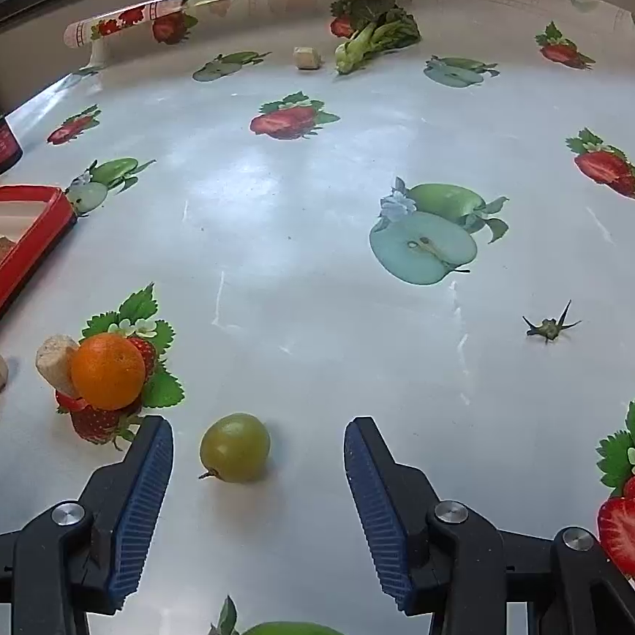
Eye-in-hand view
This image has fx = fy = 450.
<question>To carry the orange @ [106, 370] over to the green grape @ [234, 445], should the arm head toward the left side of the frame?
(1) no (2) yes</question>
<answer>1</answer>
<question>An arm moving in from the image's left side grabs the first object it reaches horizontally. Which is it, the orange @ [106, 370] or the green grape @ [234, 445]?
(1) the green grape (2) the orange</question>
<answer>2</answer>
